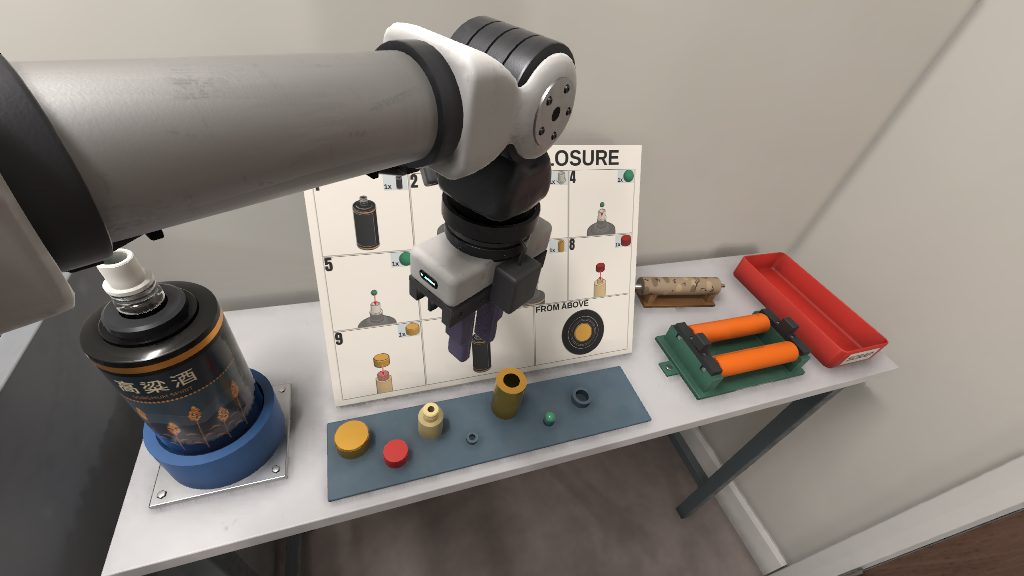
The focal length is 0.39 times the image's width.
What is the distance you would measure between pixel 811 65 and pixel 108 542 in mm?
1081

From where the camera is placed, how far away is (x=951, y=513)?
742mm

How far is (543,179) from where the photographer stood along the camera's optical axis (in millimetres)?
273

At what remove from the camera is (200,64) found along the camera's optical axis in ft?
0.40

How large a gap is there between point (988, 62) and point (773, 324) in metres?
0.52

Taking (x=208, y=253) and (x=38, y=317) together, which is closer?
(x=38, y=317)

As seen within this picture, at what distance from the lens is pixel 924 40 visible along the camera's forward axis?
0.67 m

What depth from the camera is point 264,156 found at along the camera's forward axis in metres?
0.13

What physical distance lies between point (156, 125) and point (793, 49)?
2.523ft

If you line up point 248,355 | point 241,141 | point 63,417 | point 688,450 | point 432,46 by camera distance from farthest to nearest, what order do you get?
point 688,450, point 248,355, point 63,417, point 432,46, point 241,141

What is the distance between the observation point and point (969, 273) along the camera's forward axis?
27.40 inches

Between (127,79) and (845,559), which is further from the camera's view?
(845,559)

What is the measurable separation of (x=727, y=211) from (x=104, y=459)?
0.98m

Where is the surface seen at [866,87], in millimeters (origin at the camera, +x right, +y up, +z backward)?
(595, 336, -702)

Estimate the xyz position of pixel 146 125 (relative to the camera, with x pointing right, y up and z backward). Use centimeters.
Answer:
(-9.3, 4.1, -10.7)

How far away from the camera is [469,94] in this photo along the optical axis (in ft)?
0.59

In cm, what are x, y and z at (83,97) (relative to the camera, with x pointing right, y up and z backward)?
(-10.2, 4.5, -10.0)

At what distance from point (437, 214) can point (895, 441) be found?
3.232ft

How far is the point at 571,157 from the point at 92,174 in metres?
0.49

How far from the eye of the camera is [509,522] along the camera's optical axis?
114.8 centimetres

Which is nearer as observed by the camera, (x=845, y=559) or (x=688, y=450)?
(x=845, y=559)

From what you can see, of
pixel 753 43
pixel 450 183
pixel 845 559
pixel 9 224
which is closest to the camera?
pixel 9 224

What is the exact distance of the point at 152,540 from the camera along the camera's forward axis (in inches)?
15.30
